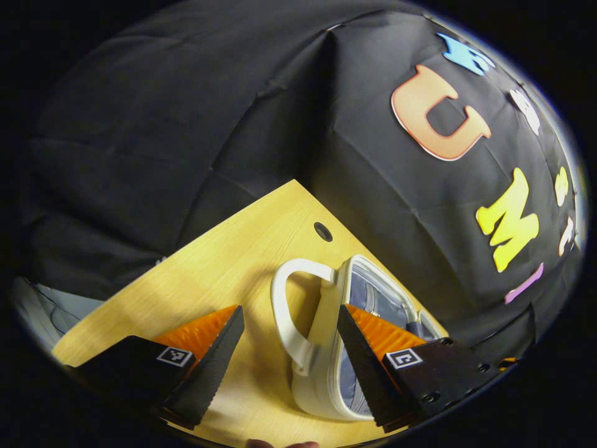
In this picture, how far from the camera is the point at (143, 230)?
Approx. 18.6 inches
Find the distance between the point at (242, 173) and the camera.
Approx. 19.8 inches
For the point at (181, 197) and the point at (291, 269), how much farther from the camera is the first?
Approx. 12.6 inches
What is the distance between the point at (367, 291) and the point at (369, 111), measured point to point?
Approx. 17.1 inches
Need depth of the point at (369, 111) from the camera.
Approx. 14.7 inches
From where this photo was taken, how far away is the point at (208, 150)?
Approx. 17.1 inches
